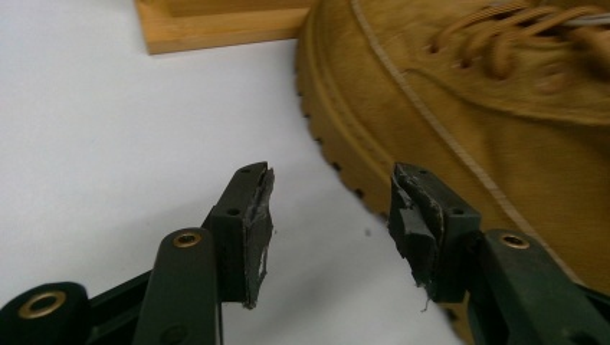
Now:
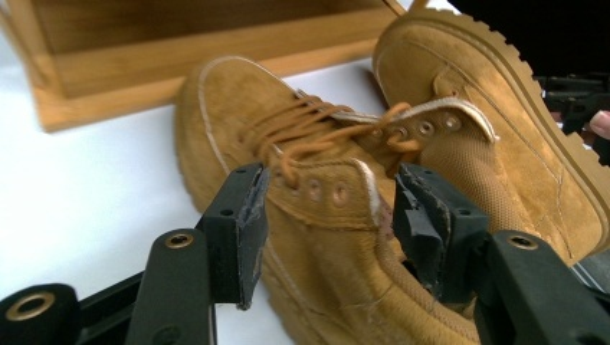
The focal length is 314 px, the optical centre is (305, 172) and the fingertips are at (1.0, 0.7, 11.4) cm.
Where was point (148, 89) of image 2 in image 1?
[266, 17]
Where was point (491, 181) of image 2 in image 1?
out of view
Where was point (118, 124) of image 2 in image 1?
[230, 53]
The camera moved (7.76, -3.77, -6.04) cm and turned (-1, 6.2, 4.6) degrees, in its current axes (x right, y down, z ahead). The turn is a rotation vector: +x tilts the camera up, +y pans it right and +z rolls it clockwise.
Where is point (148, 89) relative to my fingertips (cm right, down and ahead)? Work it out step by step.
Match in image 1: (266, 17)
Lens distortion: small
Without the rotation = (266, 17) rotated by (1, -6.2, -4.6) degrees = (217, 12)
Disparity in y = 12 − 89 = -77 px
Pixels from centre = 12 − 172 = -160 px
Depth = (focal length × move down − pixels from centre × move ahead) / disparity = (314 × (-3.77) − (-160) × (-6.04)) / (-77) = (-1183.78 − 966.4) / (-77) = -2150.18 / (-77) = 27.9 cm
Right of the camera = (x − centre x) × depth / focal length = (148 − 305) × 27.9 / 314 = -14.0 cm
Down from the camera = (y − centre y) × depth / focal length = (89 − 172) × 27.9 / 314 = -7.4 cm
From the fingertips = (right, down, depth) − fingertips = (-14.0, -7.4, 27.9) − (1.0, 0.7, 11.4) = (-15.0, -8.1, 16.5) cm
Between the fingers? no
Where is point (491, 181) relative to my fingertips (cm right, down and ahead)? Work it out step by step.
Match in image 1: out of view, so can't triangulate
Depth ≈ 17.6 cm
Right of the camera = (x − centre x) × depth / focal length = (491 − 305) × 17.6 / 314 = 10.4 cm
Down from the camera = (y − centre y) × depth / focal length = (181 − 172) × 17.6 / 314 = 0.5 cm
From the fingertips = (right, down, depth) − fingertips = (10.4, 0.5, 17.6) − (1.0, 0.7, 11.4) = (9.4, -0.2, 6.2) cm
Between the fingers? no
